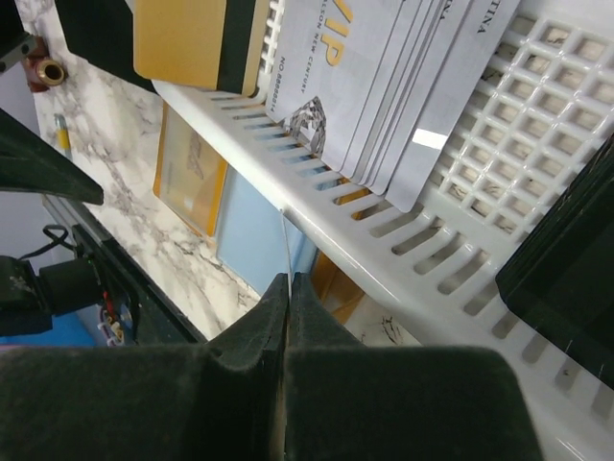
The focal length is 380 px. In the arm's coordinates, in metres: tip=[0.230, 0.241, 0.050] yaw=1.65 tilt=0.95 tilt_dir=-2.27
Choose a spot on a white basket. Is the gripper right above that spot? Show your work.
White basket: at (535, 119)
Spot straight below the gripper: (352, 259)
Offset right in the image ≈ 0.069 m
Offset up in the image ≈ 0.061 m
Image right, in the arm's axes = (cos(yaw), sin(yaw)) = (cos(1.65), sin(1.65)) = (-0.079, 0.997)
Image up, in the arm's axes = (-sin(yaw), cos(yaw)) = (-0.997, -0.079)
Move = offset right * image right + offset up * image up = 0.069 * (-0.079, 0.997) + 0.061 * (-0.997, -0.079) = (-0.066, 0.064) m
New position = tip + move = (0.230, 0.241) + (-0.066, 0.064) = (0.164, 0.305) m
Length of the move = sqrt((-0.066)^2 + 0.064^2) = 0.092 m
Lined up (within 0.02 m)? 0.092 >= 0.02, so no
